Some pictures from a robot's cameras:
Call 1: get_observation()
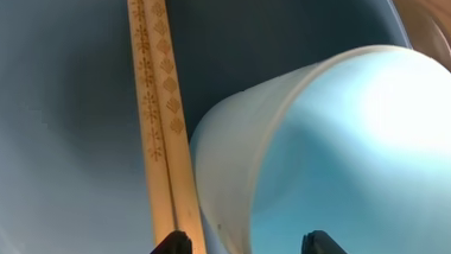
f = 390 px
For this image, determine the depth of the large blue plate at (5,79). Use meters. 0.135 meters
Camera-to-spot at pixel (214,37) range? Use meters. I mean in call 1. 0.161 meters
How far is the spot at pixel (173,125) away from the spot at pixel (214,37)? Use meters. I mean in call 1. 0.052 meters
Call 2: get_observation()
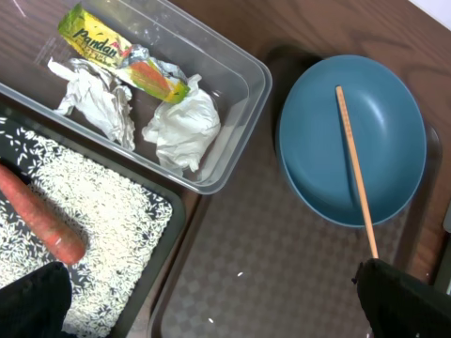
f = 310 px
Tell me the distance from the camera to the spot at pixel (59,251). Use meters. 0.285 meters
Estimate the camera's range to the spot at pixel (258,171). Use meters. 0.377 meters
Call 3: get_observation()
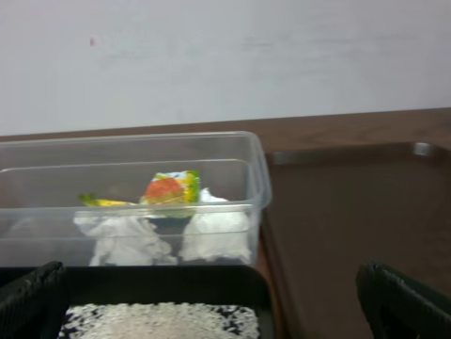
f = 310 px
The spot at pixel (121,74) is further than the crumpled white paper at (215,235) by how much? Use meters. 0.303 meters
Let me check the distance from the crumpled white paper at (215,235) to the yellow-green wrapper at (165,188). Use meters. 0.085 meters
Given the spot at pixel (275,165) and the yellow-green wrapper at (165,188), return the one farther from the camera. The spot at pixel (275,165)
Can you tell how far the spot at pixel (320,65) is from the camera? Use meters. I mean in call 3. 0.576 meters
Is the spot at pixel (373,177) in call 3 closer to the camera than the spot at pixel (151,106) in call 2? No
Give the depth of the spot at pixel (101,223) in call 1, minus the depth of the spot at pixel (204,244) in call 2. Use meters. -0.201 meters
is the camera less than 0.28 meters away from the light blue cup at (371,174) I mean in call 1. Yes
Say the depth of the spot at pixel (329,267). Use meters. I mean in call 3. 0.298 meters
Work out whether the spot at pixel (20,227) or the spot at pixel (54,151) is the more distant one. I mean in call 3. The spot at pixel (54,151)
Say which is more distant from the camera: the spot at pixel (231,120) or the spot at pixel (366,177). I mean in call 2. The spot at pixel (366,177)
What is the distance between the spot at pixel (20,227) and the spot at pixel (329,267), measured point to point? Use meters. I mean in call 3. 0.280 meters
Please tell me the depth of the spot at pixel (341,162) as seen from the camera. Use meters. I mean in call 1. 0.142 meters
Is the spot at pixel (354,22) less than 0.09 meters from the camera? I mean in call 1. No
